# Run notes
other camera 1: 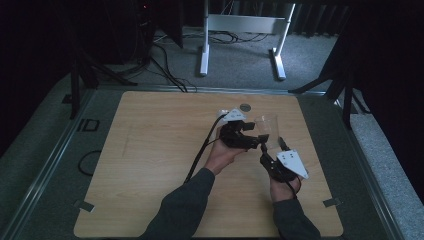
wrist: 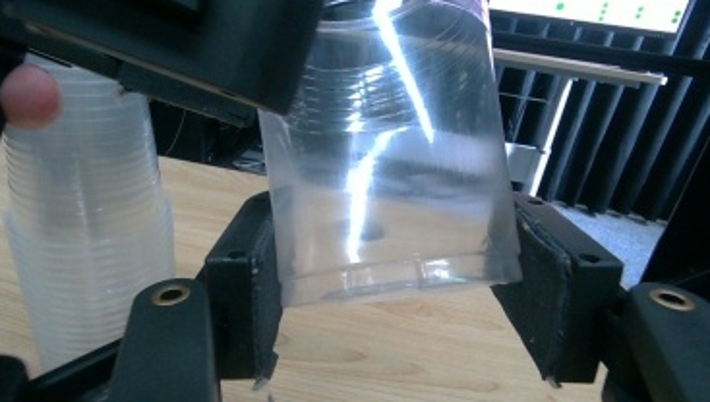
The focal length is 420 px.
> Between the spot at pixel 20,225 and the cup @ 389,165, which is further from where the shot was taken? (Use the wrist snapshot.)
The spot at pixel 20,225.
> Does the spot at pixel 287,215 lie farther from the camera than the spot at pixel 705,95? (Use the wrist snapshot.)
No.
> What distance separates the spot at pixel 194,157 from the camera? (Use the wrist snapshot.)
1.643 meters.
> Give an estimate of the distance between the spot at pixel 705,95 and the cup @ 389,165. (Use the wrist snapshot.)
2.368 meters.
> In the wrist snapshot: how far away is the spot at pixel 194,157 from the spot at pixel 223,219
1.355 meters.
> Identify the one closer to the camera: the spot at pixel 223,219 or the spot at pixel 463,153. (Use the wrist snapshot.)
The spot at pixel 463,153.
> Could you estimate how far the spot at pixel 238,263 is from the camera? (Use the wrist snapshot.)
0.069 meters.
